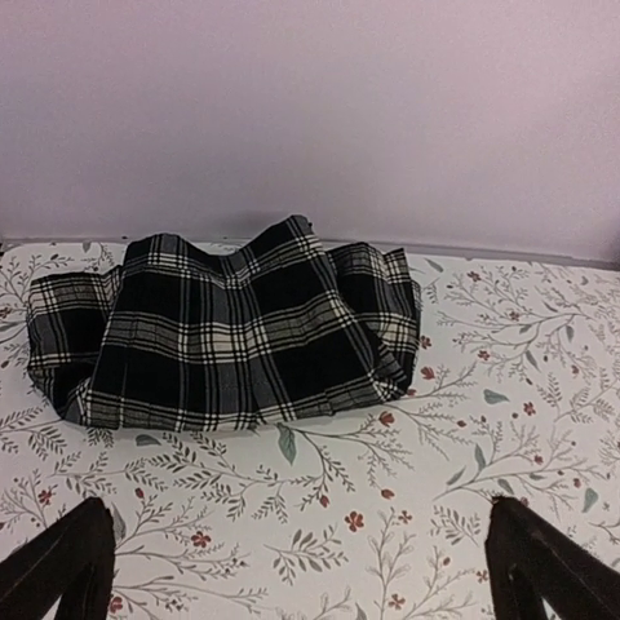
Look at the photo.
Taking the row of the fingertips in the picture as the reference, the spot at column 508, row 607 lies below it.
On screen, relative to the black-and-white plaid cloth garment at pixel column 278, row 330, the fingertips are lower.
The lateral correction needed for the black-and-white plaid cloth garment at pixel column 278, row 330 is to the left.
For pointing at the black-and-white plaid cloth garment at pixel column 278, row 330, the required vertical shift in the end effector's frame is down.
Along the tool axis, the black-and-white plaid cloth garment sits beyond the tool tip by 27.0 centimetres.
